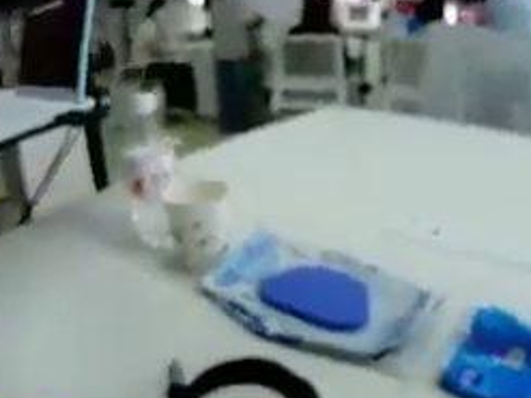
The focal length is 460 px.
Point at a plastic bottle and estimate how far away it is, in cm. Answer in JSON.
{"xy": [151, 158], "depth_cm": 47.1}
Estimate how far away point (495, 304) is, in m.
0.413
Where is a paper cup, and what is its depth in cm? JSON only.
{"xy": [198, 222], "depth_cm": 44.0}
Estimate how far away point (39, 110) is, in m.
0.602
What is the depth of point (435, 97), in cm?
130.4
